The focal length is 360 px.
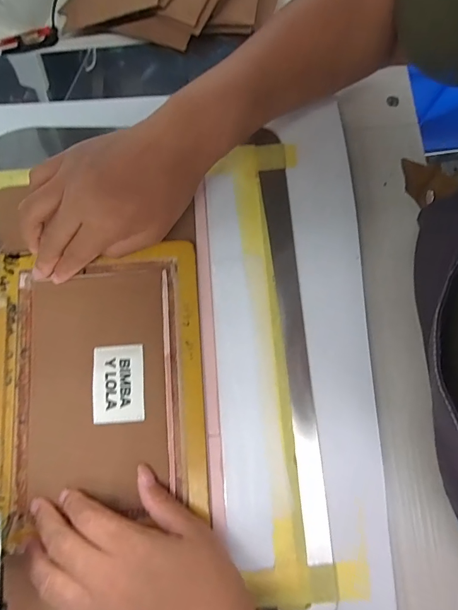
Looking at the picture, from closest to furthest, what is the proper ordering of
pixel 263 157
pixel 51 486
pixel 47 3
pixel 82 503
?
pixel 82 503 < pixel 51 486 < pixel 263 157 < pixel 47 3

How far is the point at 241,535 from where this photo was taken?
0.872 feet

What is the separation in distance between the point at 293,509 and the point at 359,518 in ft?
0.167

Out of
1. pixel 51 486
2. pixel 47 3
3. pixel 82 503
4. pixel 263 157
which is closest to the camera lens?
pixel 82 503

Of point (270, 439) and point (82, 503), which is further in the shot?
point (270, 439)

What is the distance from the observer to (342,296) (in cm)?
30.4

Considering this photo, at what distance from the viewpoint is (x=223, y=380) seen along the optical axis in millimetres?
293

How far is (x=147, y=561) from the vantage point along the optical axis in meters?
0.227

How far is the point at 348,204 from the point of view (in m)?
0.318

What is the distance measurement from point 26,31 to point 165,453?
0.442m

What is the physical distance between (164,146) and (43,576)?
0.290 metres

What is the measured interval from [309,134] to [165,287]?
0.191 m

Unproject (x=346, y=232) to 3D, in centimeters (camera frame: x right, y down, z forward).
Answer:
(10.0, -6.3, 31.0)

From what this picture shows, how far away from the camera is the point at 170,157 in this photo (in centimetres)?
24.9

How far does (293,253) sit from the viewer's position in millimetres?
309

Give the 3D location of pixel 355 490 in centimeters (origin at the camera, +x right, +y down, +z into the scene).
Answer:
(9.7, 14.2, 28.1)

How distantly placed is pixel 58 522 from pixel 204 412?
122mm

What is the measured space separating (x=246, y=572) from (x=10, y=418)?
0.698ft

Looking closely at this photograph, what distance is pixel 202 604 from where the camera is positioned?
0.219 metres

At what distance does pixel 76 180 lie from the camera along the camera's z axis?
0.785 ft

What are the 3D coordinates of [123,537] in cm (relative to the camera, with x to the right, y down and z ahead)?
(-6.8, 14.8, 23.3)

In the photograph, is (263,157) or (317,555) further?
(263,157)

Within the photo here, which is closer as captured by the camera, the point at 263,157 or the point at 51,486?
the point at 51,486
